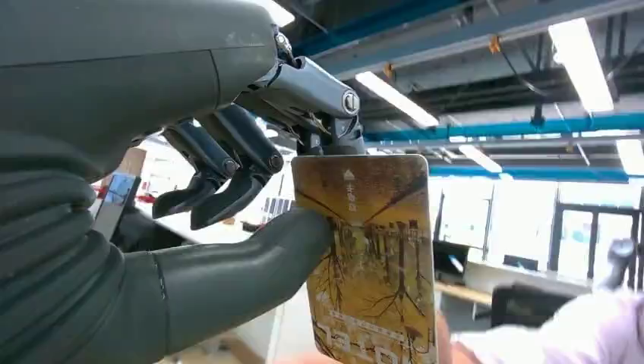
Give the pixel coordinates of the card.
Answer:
[368,258]

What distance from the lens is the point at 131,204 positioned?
1.03m
